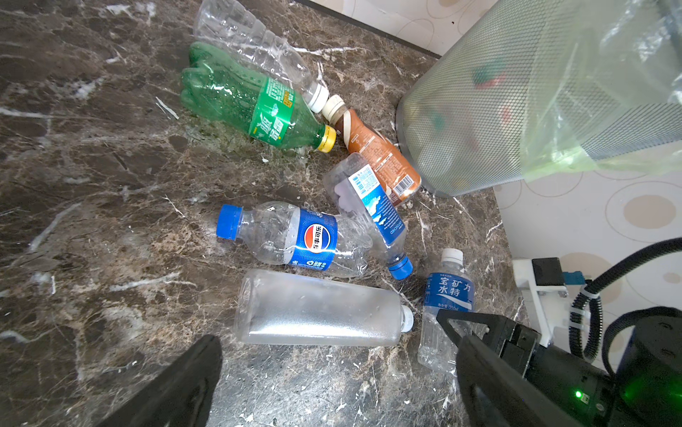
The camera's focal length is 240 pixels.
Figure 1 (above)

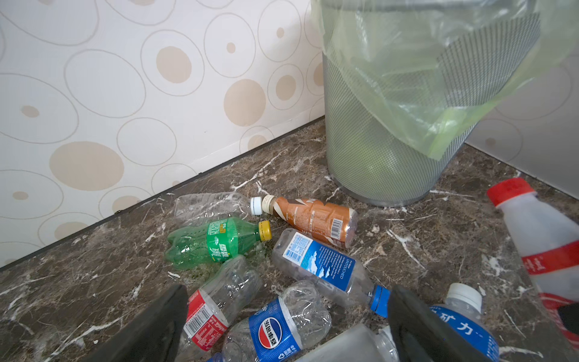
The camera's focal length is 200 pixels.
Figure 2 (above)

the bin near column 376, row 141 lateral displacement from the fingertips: right 131 millimeters
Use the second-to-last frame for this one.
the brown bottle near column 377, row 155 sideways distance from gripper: right 55 millimeters
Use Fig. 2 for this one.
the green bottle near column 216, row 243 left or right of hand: left
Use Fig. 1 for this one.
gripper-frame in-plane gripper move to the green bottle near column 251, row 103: left 82 millimeters, then up 73 millimeters
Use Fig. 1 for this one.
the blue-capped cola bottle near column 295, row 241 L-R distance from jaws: left 39 millimeters
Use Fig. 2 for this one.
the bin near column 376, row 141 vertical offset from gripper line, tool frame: up 6 millimeters
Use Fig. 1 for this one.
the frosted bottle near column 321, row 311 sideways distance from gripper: left 14 millimeters
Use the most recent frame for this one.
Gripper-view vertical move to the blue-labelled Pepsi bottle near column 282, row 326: down
